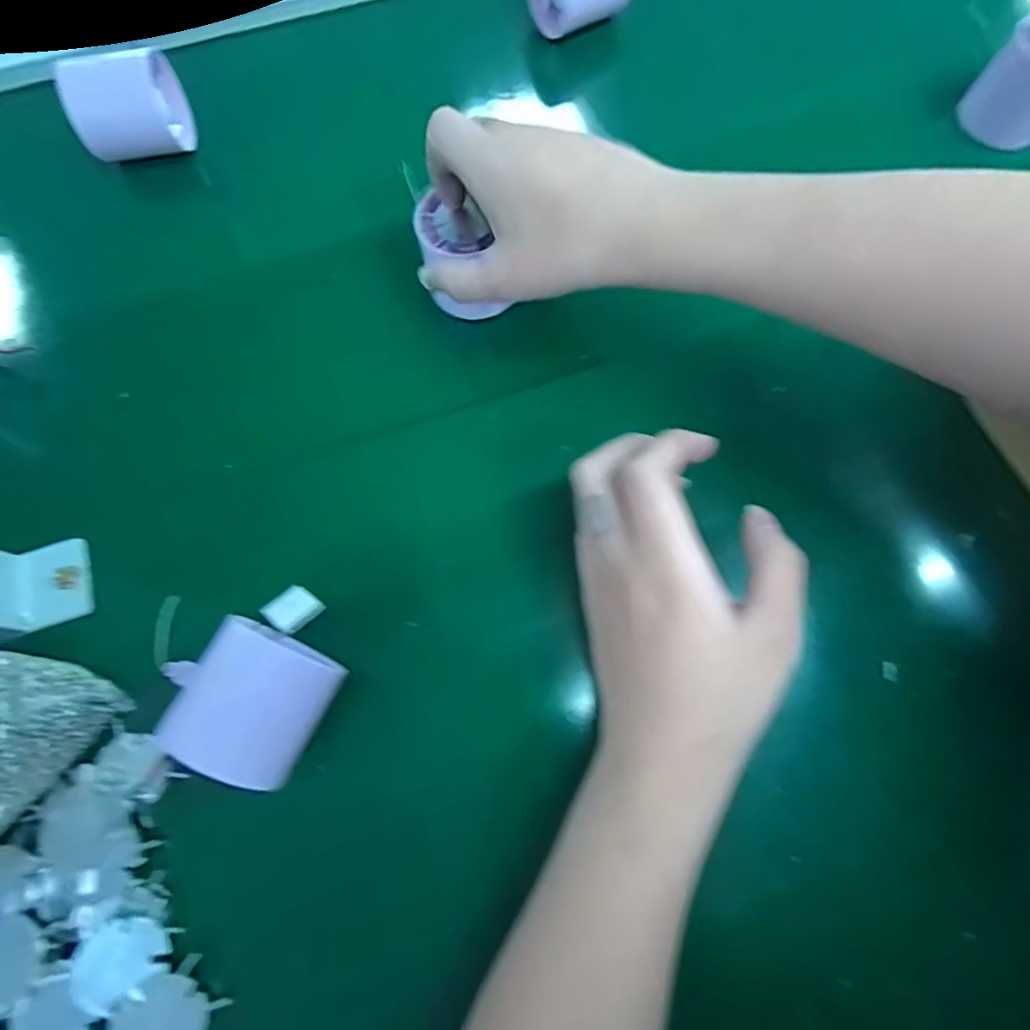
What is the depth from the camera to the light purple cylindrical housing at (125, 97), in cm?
36.5
